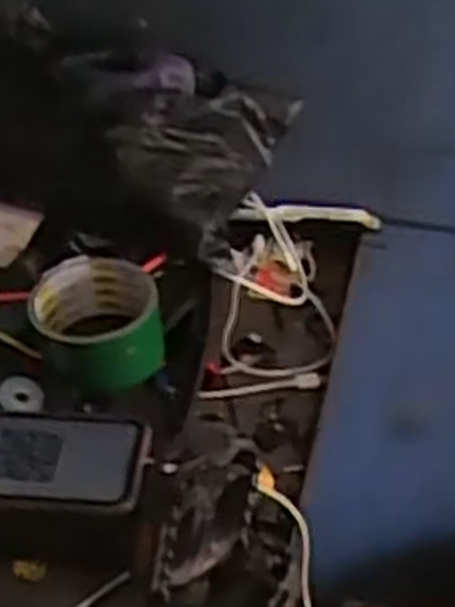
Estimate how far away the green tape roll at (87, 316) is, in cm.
75.6
